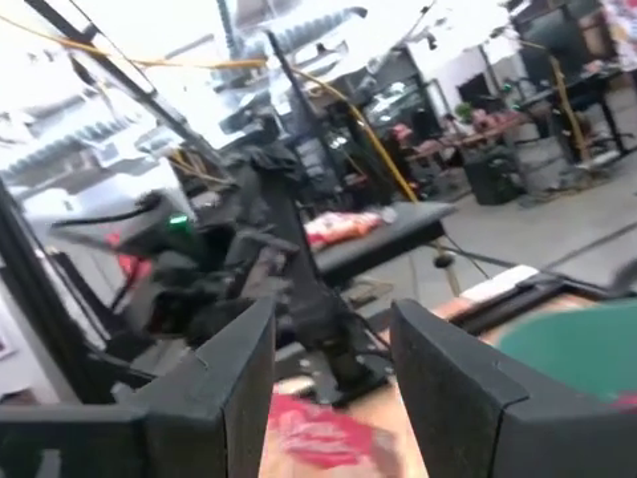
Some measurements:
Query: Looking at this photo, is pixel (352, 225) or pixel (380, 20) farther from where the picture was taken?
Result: pixel (380, 20)
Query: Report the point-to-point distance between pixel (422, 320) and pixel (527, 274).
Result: 83.4 cm
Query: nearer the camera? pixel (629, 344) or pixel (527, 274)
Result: pixel (629, 344)
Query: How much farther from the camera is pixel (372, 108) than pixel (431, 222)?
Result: 398.9 cm
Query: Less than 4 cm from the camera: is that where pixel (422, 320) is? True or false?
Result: false
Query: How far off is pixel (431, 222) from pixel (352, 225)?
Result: 23.2 cm
